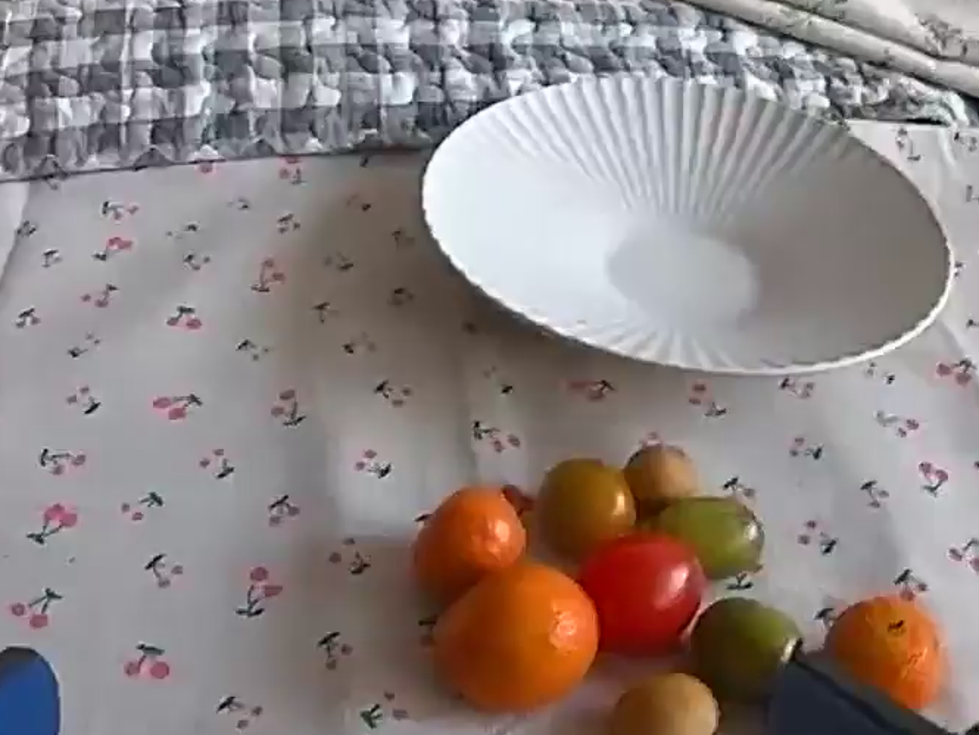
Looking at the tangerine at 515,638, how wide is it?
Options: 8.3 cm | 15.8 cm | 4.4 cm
4.4 cm

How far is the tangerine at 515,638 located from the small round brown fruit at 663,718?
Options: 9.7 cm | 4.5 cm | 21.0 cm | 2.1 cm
4.5 cm

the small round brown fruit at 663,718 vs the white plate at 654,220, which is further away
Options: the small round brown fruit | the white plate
the white plate

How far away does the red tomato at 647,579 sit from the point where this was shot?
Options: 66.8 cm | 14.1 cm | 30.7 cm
30.7 cm

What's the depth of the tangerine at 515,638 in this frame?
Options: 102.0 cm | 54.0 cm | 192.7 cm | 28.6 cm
28.6 cm

